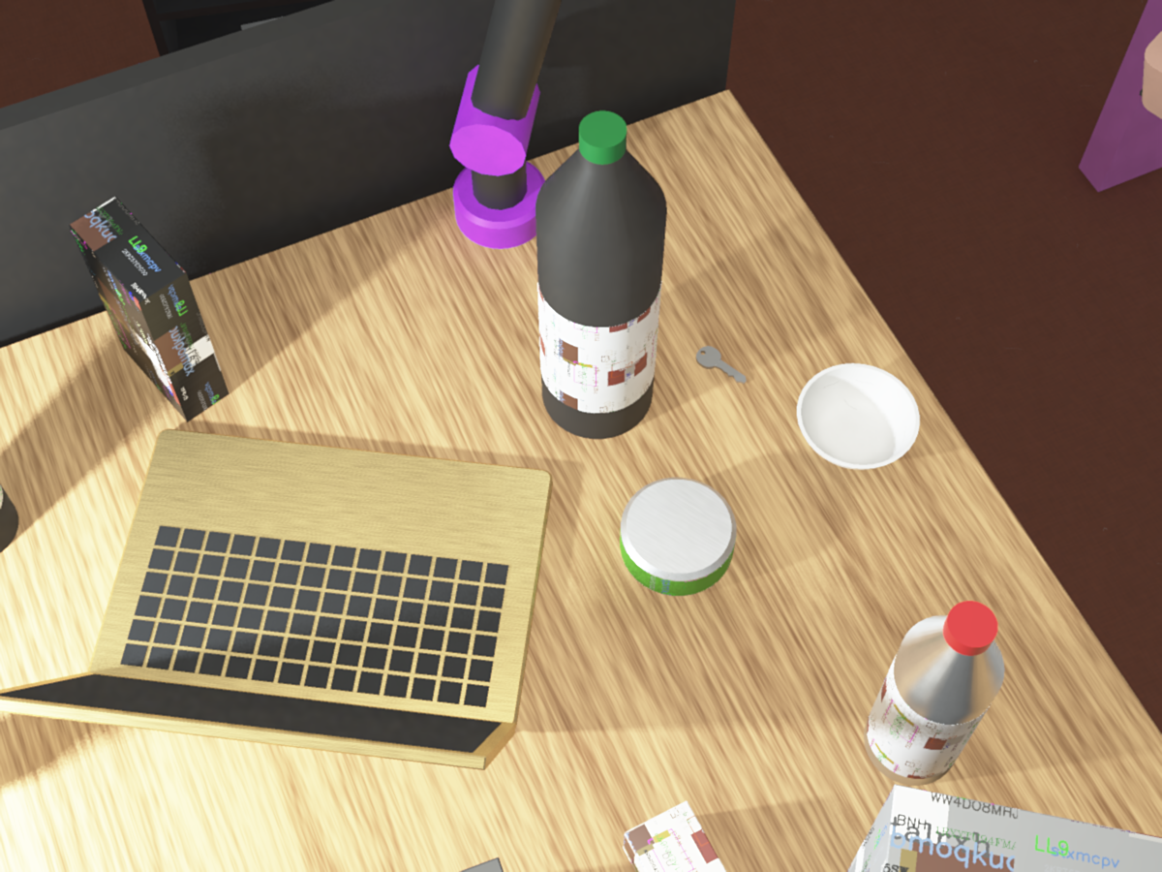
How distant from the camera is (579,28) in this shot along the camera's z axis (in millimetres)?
1318

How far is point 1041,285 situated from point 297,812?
1.666 metres

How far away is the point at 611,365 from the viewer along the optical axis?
3.808 ft

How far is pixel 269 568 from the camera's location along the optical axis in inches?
46.47

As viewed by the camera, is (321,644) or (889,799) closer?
(889,799)

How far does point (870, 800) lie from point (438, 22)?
2.175ft

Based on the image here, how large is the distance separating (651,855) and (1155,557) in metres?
1.370

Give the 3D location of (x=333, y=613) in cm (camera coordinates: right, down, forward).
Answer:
(-17.9, 12.9, 116.3)

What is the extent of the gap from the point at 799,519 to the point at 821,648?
0.345ft

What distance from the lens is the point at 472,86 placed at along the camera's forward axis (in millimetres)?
1244

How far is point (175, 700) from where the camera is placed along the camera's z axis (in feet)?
3.391

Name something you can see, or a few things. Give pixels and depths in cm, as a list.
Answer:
- bottle [599,283]: 107.1 cm
- key [716,361]: 128.3 cm

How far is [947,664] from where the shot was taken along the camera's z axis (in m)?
0.972

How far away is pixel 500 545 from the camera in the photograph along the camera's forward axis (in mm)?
1191

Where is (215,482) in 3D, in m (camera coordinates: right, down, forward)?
(-0.277, 0.035, 1.217)

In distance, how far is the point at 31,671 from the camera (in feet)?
3.783

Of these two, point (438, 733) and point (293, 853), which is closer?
point (438, 733)

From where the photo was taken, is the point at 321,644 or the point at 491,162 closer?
the point at 321,644
